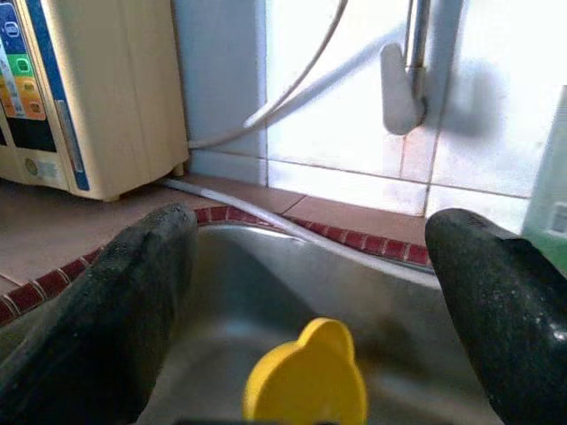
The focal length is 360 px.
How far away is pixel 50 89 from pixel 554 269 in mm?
387

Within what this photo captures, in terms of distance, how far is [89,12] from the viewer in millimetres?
313

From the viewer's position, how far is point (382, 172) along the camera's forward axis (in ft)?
1.23

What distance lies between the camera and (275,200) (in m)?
0.41

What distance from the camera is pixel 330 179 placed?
0.41 metres

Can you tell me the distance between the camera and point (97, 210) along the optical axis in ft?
1.26

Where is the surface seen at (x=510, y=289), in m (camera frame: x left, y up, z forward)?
(-0.044, -0.016, 0.067)

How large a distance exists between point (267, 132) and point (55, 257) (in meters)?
0.25

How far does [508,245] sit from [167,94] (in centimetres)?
41.6

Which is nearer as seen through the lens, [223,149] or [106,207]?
[106,207]

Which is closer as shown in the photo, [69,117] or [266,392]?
[266,392]

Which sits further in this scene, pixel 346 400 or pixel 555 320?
pixel 346 400

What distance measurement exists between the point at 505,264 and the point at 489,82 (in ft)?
0.97

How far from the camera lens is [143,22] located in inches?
14.57

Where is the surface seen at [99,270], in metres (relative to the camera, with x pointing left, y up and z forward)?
(0.033, -0.012, 0.065)

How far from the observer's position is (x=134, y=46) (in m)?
0.36

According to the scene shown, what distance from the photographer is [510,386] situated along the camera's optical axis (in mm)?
66

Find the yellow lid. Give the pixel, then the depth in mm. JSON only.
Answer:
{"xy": [306, 382], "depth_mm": 280}
